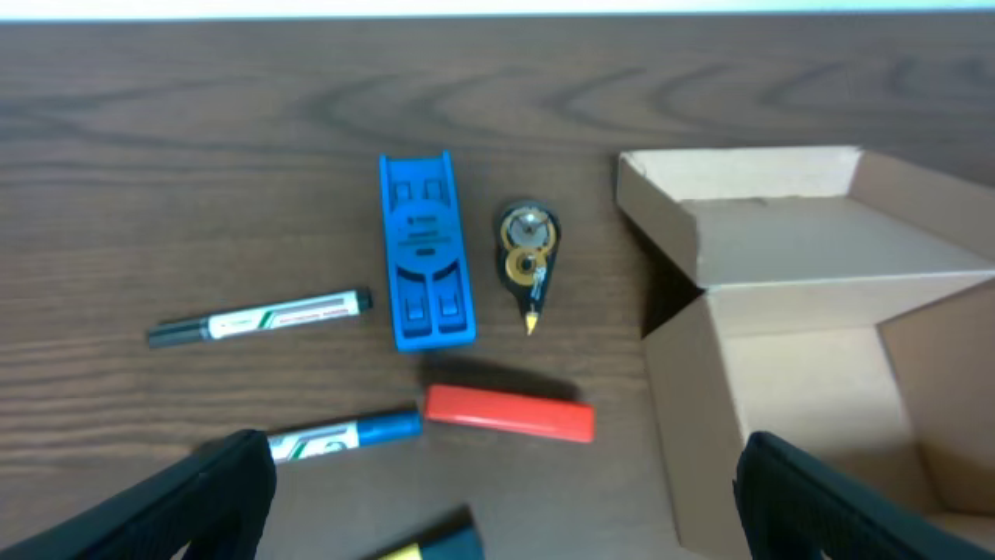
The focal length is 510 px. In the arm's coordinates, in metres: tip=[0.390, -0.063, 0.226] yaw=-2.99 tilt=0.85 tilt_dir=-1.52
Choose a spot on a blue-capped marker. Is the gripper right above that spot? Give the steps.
Blue-capped marker: pixel (345, 439)
Spot straight below the gripper: (456, 479)
Offset right in the image ≈ -0.068 m
Offset up in the image ≈ 0.021 m
Image right, in the arm's axes = (cos(yaw), sin(yaw)) = (cos(-2.99), sin(-2.99)) = (-0.989, -0.151)
Image up, in the arm's axes = (-sin(yaw), cos(yaw)) = (0.151, -0.989)
Move = offset right × image right + offset up × image up = -0.068 × (-0.989, -0.151) + 0.021 × (0.151, -0.989) = (0.070, -0.011) m
New position = tip + move = (0.390, -0.063) + (0.070, -0.011) = (0.460, -0.074) m
Distance to move = √(0.070² + (-0.011)²) = 0.071 m
Lined up (within 0.02 m)? 0.071 ≥ 0.02, so no
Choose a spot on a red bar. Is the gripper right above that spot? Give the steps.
Red bar: pixel (509, 413)
Spot straight below the gripper: (456, 479)
Offset right in the image ≈ 0.028 m
Offset up in the image ≈ 0.036 m
Image right, in the arm's axes = (cos(yaw), sin(yaw)) = (cos(-2.99), sin(-2.99)) = (-0.989, -0.151)
Image up, in the arm's axes = (-sin(yaw), cos(yaw)) = (0.151, -0.989)
Move = offset right × image right + offset up × image up = 0.028 × (-0.989, -0.151) + 0.036 × (0.151, -0.989) = (-0.022, -0.040) m
New position = tip + move = (0.390, -0.063) + (-0.022, -0.040) = (0.368, -0.103) m
Distance to move = √((-0.022)² + (-0.040)²) = 0.046 m
Lined up (within 0.02 m)? 0.046 ≥ 0.02, so no
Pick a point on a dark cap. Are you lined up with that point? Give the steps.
Dark cap: pixel (179, 333)
Spot straight below the gripper: (456, 479)
Offset right in the image ≈ -0.178 m
Offset up in the image ≈ 0.083 m
Image right, in the arm's axes = (cos(yaw), sin(yaw)) = (cos(-2.99), sin(-2.99)) = (-0.989, -0.151)
Image up, in the arm's axes = (-sin(yaw), cos(yaw)) = (0.151, -0.989)
Move = offset right × image right + offset up × image up = -0.178 × (-0.989, -0.151) + 0.083 × (0.151, -0.989) = (0.189, -0.055) m
New position = tip + move = (0.390, -0.063) + (0.189, -0.055) = (0.579, -0.118) m
Distance to move = √(0.189² + (-0.055)²) = 0.197 m
Lined up (within 0.02 m)? 0.197 ≥ 0.02, so no
